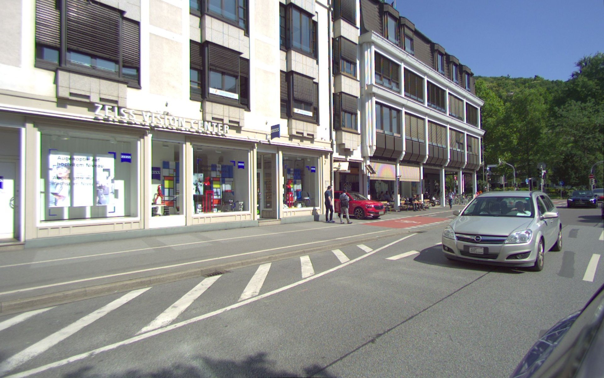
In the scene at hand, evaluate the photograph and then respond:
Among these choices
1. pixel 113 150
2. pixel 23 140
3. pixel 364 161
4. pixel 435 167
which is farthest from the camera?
pixel 435 167

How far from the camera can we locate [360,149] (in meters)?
20.4

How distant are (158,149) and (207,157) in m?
5.46

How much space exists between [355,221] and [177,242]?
9.29 meters

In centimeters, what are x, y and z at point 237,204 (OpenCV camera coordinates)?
(-285, 88, 1456)

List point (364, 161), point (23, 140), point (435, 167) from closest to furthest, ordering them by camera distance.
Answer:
point (23, 140)
point (364, 161)
point (435, 167)

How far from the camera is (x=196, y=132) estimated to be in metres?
11.8

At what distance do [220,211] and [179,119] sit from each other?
5.26m

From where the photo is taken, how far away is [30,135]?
8.62 m

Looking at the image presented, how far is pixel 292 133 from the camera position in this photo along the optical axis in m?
15.2

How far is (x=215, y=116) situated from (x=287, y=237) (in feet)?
17.8

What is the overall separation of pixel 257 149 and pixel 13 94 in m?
8.15

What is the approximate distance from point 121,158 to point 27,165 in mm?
2413

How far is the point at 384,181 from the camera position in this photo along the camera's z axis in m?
26.9

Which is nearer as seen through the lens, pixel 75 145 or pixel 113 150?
pixel 75 145

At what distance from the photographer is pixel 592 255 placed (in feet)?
23.3

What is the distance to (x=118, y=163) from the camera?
36.9ft

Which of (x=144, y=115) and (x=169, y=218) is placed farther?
(x=169, y=218)

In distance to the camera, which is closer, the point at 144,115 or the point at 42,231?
the point at 42,231

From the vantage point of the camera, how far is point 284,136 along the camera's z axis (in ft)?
49.5

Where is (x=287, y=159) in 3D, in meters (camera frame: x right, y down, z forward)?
(-0.63, -1.55, 19.27)

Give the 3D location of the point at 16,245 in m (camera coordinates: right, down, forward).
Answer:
(-7.46, 1.54, 8.29)

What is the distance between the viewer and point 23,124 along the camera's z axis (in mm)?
8622
